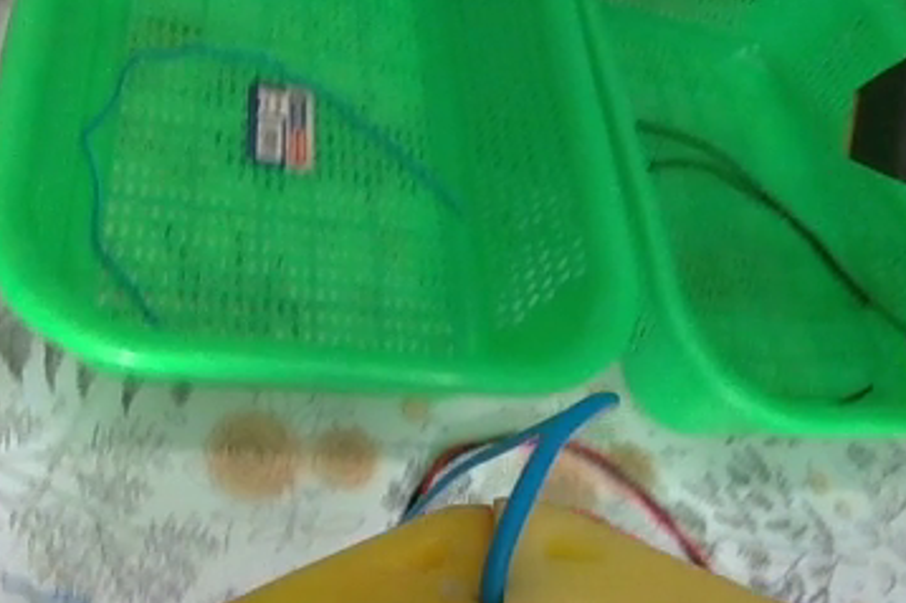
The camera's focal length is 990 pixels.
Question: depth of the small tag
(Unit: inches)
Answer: 20.8 inches

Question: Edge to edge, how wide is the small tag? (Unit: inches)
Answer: 1.4 inches

